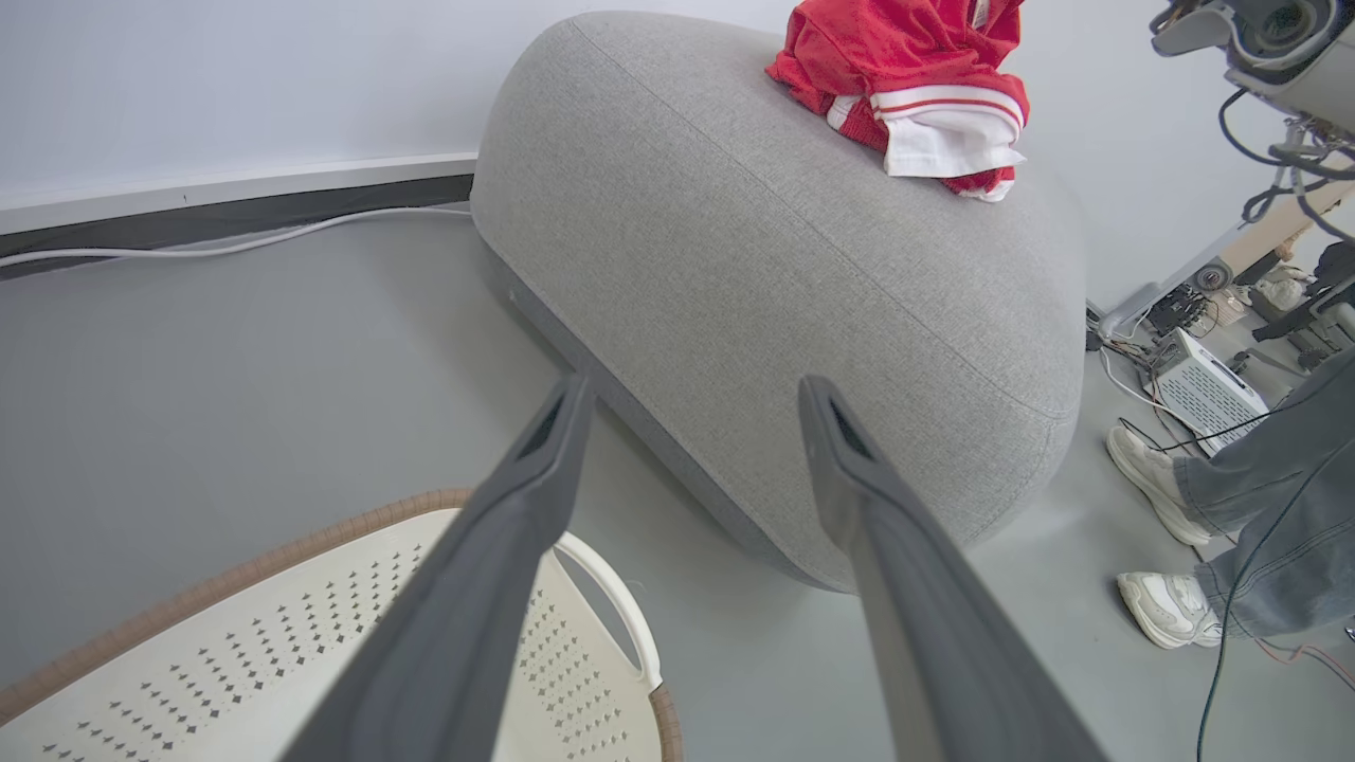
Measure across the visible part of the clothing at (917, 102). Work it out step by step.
Actual span: about 17.6 cm
Endpoints: (798, 102), (1028, 102)
Span in pixels = 1028 - 798 = 230 px
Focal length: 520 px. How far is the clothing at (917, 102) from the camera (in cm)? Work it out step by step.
Depth = focal length * actual span / span in pixels = 520 * 17.6 / 230 = 39.8 cm
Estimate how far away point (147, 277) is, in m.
0.44
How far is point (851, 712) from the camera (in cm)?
49.1
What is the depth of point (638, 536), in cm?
51.4
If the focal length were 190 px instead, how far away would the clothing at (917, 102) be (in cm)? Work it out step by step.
Depth = focal length * actual span / span in pixels = 190 * 17.6 / 230 = 14.5 cm
